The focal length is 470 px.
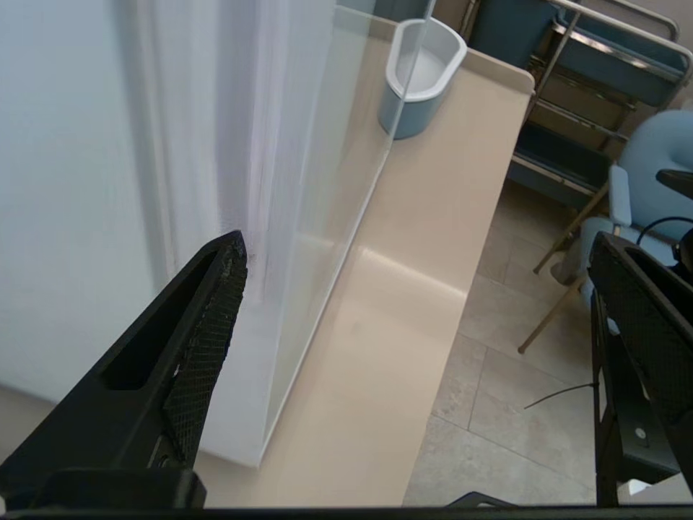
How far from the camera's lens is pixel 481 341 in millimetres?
1692

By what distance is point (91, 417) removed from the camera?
0.07m

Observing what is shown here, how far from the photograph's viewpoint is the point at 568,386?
63.20 inches

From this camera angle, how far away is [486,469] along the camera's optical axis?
137.2cm

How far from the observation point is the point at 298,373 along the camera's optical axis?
1.174 feet

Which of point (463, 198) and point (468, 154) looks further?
point (468, 154)

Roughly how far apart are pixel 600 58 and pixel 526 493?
4.649 feet

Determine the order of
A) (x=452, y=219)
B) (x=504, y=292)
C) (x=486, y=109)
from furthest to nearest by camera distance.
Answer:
1. (x=504, y=292)
2. (x=486, y=109)
3. (x=452, y=219)

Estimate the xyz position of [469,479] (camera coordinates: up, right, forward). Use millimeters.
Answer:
(-635, 357, 1339)

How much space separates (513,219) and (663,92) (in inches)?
33.05

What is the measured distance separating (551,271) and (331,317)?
1839 millimetres

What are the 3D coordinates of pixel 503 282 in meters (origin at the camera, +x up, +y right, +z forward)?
(-0.090, 0.653, 1.927)

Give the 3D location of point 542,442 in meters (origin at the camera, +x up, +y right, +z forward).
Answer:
(-0.583, 0.627, 1.466)

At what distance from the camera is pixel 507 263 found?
2.00 m

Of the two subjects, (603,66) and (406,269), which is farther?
(603,66)

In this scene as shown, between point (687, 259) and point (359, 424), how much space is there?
1.371ft

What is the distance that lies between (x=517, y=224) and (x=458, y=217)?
179.8cm

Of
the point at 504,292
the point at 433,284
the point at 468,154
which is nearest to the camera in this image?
the point at 433,284

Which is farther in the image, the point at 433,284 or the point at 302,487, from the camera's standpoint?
the point at 433,284

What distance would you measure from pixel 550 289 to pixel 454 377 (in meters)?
0.68

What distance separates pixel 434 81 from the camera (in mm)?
695

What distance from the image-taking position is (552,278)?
6.460 ft

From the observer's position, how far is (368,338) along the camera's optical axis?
1.290ft
